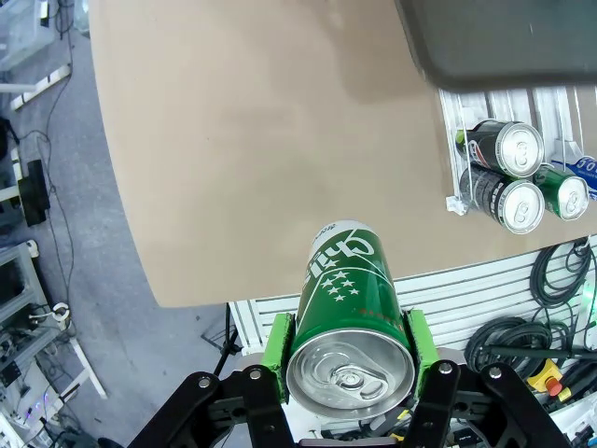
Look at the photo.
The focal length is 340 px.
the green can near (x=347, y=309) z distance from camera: 0.119m
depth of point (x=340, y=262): 0.159m
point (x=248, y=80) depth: 0.419m
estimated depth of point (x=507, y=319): 0.628m
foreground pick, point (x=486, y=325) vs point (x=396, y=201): Point (x=396, y=201)
